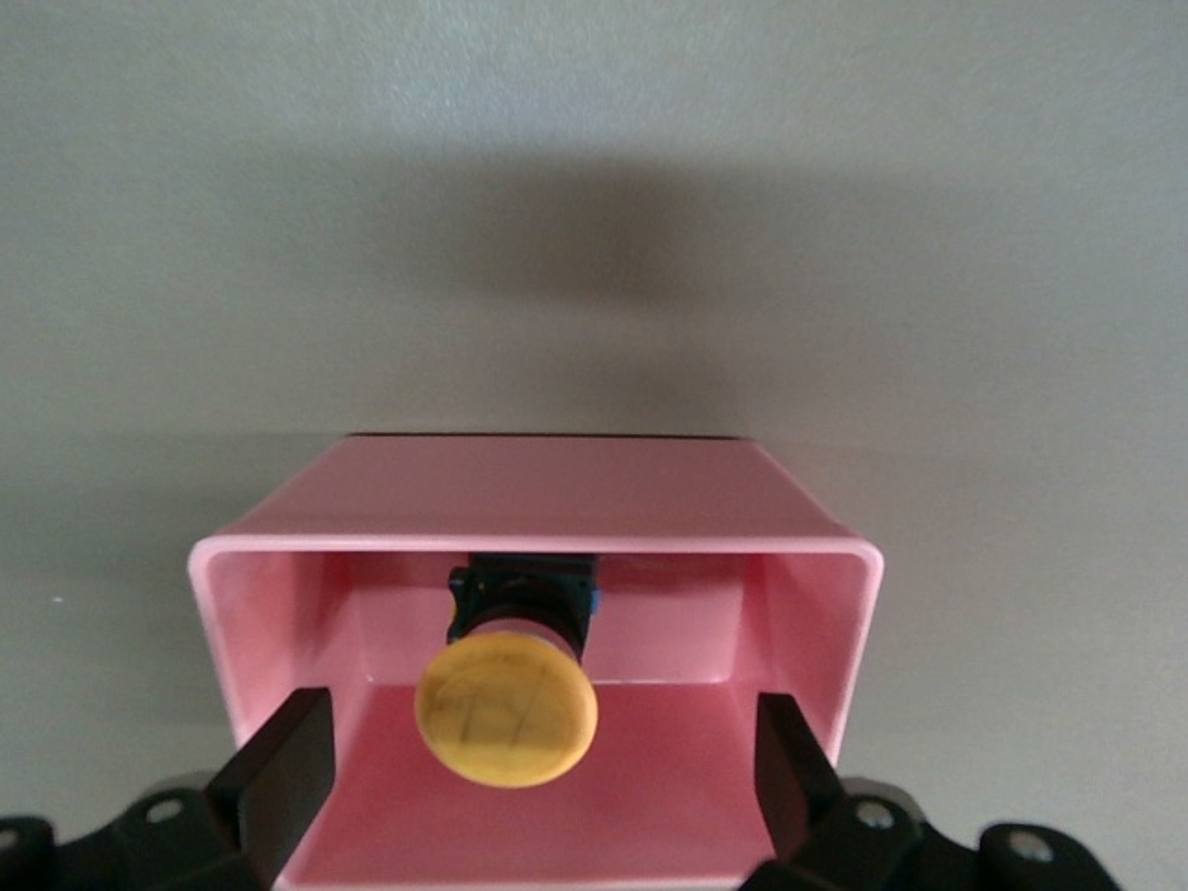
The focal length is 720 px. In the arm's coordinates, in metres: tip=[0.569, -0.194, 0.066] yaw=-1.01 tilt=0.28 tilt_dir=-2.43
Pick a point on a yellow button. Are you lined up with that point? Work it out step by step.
Yellow button: at (505, 704)
Spot straight below the gripper: (551, 709)
Gap right in the picture ≈ -0.009 m
Gap up in the picture ≈ 0.014 m
Picture right, in the arm's axes = (cos(yaw), sin(yaw)) = (cos(-1.01), sin(-1.01)) = (0.532, -0.847)
Picture up, in the arm's axes = (-sin(yaw), cos(yaw)) = (0.847, 0.532)
Move = gap right × picture right + gap up × picture up = -0.009 × (0.532, -0.847) + 0.014 × (0.847, 0.532) = (0.007, 0.015) m
Goal = tip + move = (0.569, -0.194) + (0.007, 0.015) = (0.576, -0.179) m
Distance to move = √(0.007² + 0.015²) = 0.017 m
Lined up (within 0.02 m)? 0.017 < 0.02, so yes
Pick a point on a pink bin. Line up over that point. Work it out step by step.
Pink bin: at (739, 593)
Spot straight below the gripper: (551, 709)
Gap right in the picture ≈ 0.060 m
Gap up in the picture ≈ -0.015 m (as if seen from straight overhead; perspective puts the point's pixel above the landing spot)
Picture right, in the arm's axes = (cos(yaw), sin(yaw)) = (cos(-1.01), sin(-1.01)) = (0.532, -0.847)
Picture up, in the arm's axes = (-sin(yaw), cos(yaw)) = (0.847, 0.532)
Move = gap right × picture right + gap up × picture up = 0.060 × (0.532, -0.847) + (-0.015) × (0.847, 0.532) = (0.019, -0.059) m
Goal = tip + move = (0.569, -0.194) + (0.019, -0.059) = (0.588, -0.253) m
Distance to move = √(0.019² + (-0.059)²) = 0.062 m
Already lined up (within 0.02 m)? 0.062 ≥ 0.02, so no
